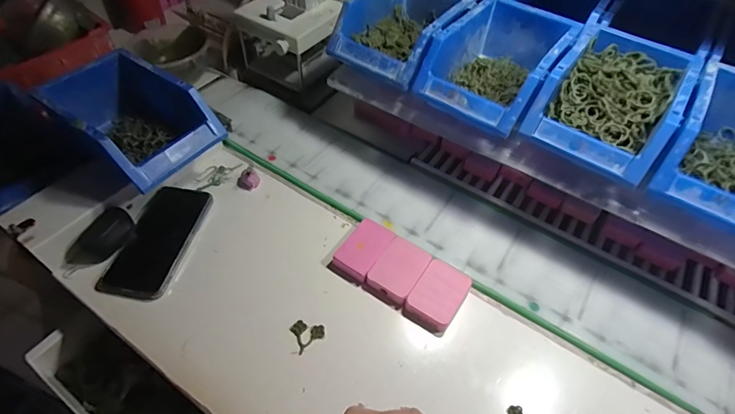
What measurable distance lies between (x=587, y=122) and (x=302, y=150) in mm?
356

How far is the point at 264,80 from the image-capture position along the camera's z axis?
0.74 metres

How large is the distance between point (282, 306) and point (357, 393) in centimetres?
12.1

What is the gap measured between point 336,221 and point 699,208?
37.2 cm

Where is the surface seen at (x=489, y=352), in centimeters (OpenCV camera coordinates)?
(12.7, 15.1, 42.4)

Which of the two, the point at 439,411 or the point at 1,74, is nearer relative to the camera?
the point at 439,411

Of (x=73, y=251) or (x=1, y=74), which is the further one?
(x=1, y=74)

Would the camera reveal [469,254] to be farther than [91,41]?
No

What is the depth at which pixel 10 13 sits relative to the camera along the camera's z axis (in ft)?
1.86

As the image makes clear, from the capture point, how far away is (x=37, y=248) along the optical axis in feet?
1.40

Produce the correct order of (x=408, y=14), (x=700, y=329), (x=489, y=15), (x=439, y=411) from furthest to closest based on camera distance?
1. (x=408, y=14)
2. (x=489, y=15)
3. (x=700, y=329)
4. (x=439, y=411)

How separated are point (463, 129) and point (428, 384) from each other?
283 mm

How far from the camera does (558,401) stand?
0.39 m

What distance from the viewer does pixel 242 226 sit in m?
0.51

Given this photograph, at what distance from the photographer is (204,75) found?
713 millimetres

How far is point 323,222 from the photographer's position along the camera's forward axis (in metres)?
0.51

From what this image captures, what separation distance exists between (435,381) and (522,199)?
278mm

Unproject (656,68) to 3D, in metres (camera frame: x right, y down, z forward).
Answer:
(0.318, -0.152, 0.451)

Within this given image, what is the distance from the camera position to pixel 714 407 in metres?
0.39

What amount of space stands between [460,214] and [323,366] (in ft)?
0.82

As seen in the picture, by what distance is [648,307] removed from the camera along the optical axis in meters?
0.45

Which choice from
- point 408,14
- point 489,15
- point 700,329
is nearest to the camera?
point 700,329

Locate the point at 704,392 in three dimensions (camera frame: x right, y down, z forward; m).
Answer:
(0.326, 0.179, 0.395)
